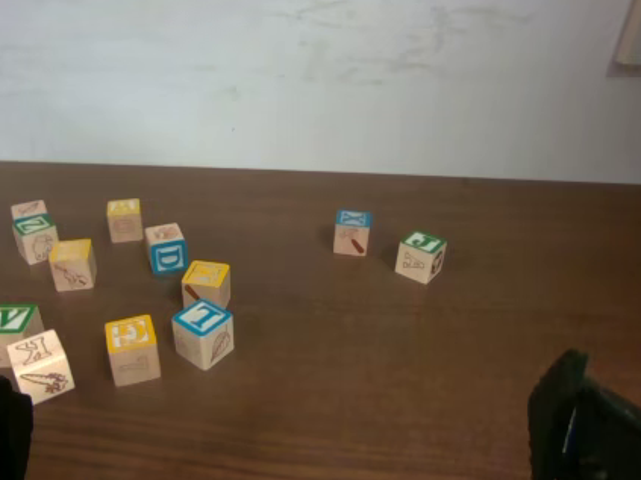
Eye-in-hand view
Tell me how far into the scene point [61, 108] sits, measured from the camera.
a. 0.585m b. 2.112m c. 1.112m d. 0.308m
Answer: a
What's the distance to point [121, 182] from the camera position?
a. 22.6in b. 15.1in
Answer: a
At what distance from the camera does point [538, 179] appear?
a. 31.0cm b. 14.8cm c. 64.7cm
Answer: c
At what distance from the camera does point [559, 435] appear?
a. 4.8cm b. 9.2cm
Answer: b
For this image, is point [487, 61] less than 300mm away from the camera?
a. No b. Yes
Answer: a
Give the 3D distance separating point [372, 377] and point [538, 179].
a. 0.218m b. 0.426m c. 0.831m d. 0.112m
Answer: b
